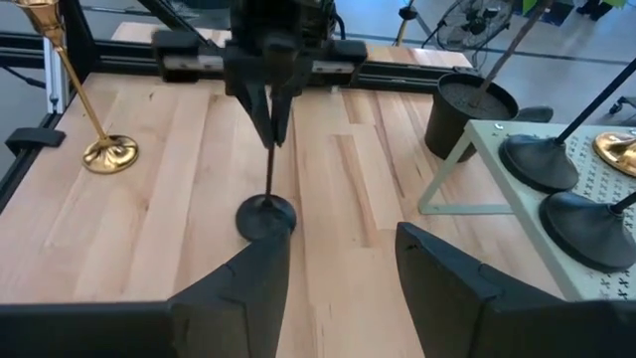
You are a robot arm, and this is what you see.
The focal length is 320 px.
To be level with the black candle stick holder at 583,223, the gripper must still advance 11.3 cm.
In the wrist camera frame, the gripper points at the stem at 529,24 by going up.
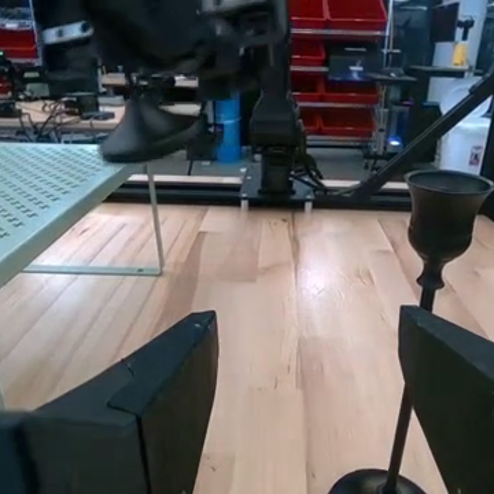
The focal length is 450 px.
To be level with the black candle stick holder at 449,192, the gripper must still advance 5.7 cm.
In the wrist camera frame, the gripper points at the black candle stick holder at 449,192 by going up.
